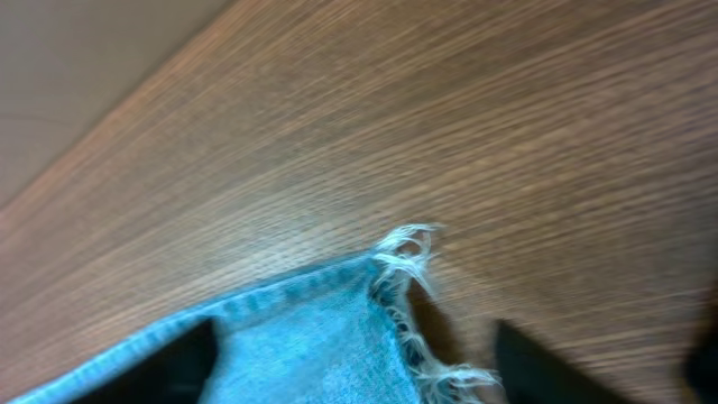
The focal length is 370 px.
Depth reading at the frayed hem?
Close to 14.6 cm.
Which direction and how far sideways to align the fingertips with the frayed hem?
Estimate: 3.7 cm right.
In the wrist camera image, does the gripper need to move up or down to point straight at the frayed hem?
Needs to go down.
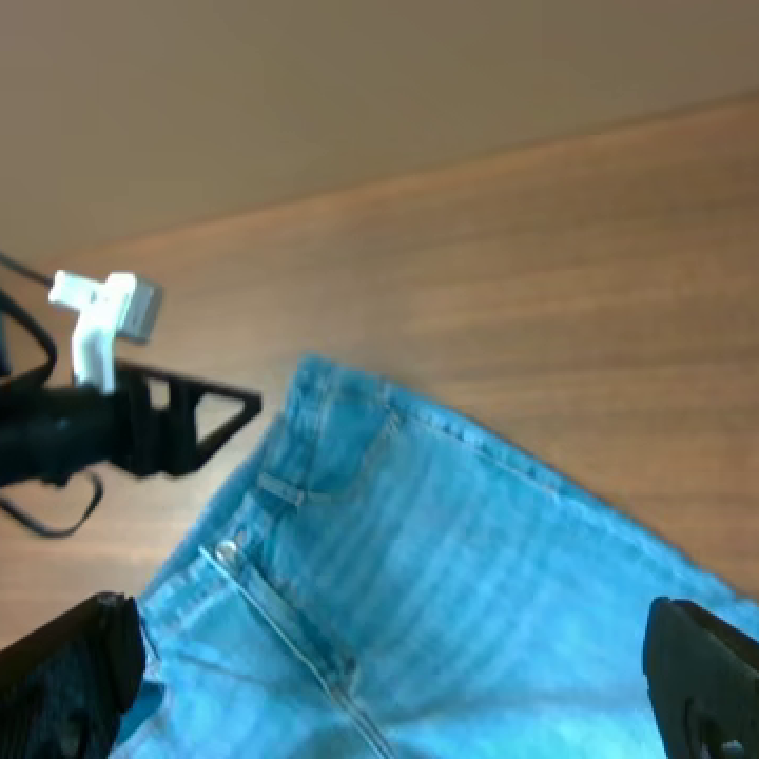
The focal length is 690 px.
Depth reading at the jeans at 395,601?
Close to 49.9 cm.
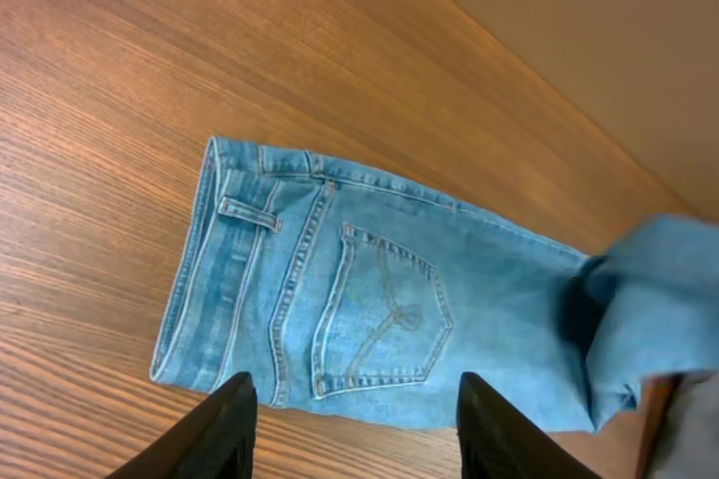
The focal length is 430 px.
Depth reading at the jeans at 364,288?
Close to 37.5 cm.
